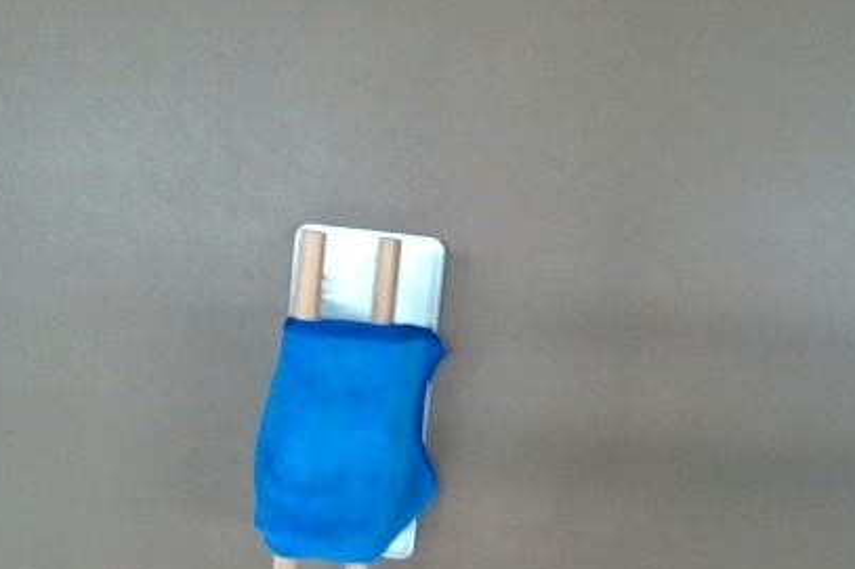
The bright blue towel has a width of 4.2 in.
